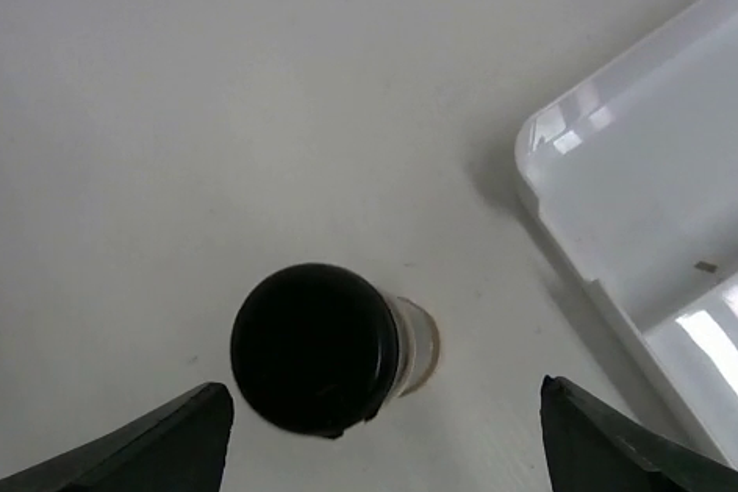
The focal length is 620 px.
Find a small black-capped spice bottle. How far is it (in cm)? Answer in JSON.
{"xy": [326, 347], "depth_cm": 14.1}
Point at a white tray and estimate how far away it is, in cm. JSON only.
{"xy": [713, 180], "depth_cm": 22.7}
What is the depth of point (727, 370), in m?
0.223
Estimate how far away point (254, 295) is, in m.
0.146
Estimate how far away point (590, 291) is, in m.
0.228
